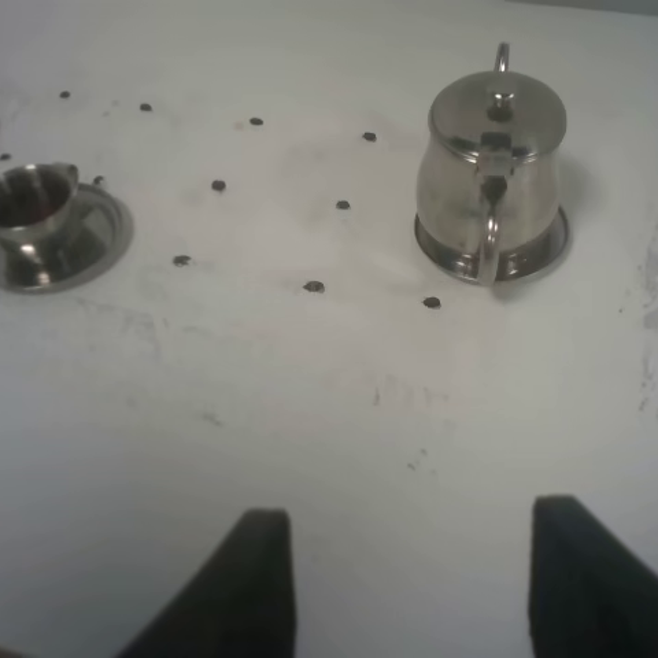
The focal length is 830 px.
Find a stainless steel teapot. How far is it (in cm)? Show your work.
Location: (490, 220)
Edges: (491, 71), (491, 284)
Span in the image = 284 - 71 = 213 px
True span: about 11.5 cm
Distance from the camera = focal length * true span / span in the image = 830 * 11.5 / 213 = 44.8 cm
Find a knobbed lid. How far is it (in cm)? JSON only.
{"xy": [502, 102], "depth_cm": 44.0}
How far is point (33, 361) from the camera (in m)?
0.458
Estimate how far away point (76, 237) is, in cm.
50.1
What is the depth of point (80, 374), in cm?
45.2
